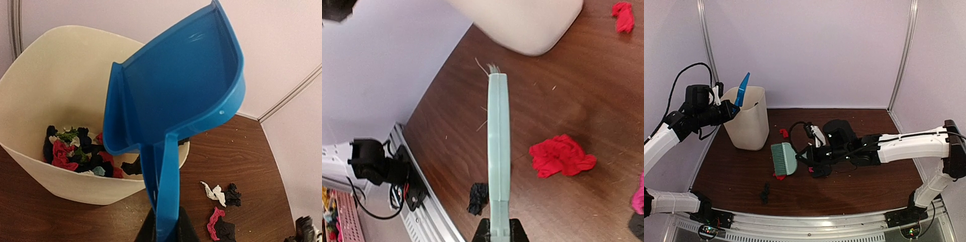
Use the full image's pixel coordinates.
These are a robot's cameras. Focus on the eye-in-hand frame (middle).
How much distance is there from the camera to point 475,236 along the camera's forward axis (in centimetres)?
7.7

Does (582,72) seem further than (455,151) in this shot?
No

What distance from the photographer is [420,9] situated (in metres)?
0.519

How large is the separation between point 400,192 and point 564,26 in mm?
508

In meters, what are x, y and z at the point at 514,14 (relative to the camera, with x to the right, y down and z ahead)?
(0.042, -0.148, 0.262)

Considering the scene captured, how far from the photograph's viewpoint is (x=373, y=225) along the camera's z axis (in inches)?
21.35

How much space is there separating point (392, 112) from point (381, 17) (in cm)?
28.7

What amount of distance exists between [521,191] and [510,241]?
0.225 meters

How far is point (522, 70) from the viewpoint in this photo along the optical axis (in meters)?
0.372

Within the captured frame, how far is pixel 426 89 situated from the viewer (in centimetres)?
63.0

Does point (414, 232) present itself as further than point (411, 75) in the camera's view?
No

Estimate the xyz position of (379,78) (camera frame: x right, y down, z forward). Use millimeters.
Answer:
(-297, -118, 543)

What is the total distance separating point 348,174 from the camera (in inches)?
14.59

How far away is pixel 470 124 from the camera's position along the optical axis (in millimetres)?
411

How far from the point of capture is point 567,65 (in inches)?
12.25

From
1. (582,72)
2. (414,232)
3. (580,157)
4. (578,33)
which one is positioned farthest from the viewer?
(414,232)

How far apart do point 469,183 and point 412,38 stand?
42.6 cm
